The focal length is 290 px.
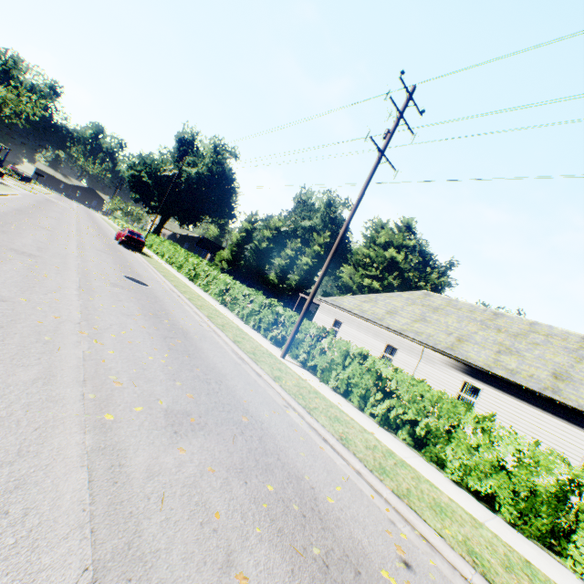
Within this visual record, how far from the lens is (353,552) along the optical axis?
3.36 metres

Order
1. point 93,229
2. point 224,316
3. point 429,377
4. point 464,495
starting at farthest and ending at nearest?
1. point 93,229
2. point 429,377
3. point 224,316
4. point 464,495

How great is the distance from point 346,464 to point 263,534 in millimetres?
2888

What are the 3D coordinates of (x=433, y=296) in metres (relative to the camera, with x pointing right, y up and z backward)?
(11.32, -0.33, -23.30)

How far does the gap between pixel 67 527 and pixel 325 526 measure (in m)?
2.71

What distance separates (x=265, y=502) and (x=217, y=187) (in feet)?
201

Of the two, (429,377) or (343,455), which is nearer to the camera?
(343,455)

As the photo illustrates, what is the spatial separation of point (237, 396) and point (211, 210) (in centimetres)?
6206

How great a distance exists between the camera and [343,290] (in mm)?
54000

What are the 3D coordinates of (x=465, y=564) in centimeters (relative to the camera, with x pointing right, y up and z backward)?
(237, -371, -398)

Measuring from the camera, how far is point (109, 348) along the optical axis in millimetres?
5410

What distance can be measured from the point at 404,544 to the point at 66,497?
13.5 feet

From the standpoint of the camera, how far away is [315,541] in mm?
3244

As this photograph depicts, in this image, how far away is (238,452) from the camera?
13.7 ft

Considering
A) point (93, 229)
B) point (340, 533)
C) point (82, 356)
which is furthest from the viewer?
point (93, 229)

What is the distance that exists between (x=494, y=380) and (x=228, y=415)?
49.4 ft

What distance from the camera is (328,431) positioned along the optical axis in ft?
20.7

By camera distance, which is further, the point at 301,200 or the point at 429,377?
the point at 301,200

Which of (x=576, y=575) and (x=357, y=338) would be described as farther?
(x=357, y=338)

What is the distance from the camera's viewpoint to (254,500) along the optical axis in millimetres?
3404

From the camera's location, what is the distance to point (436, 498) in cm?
557

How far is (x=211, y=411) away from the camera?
16.3 feet

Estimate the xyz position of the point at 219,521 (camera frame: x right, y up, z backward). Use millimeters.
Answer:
(-721, -2280, -2900)
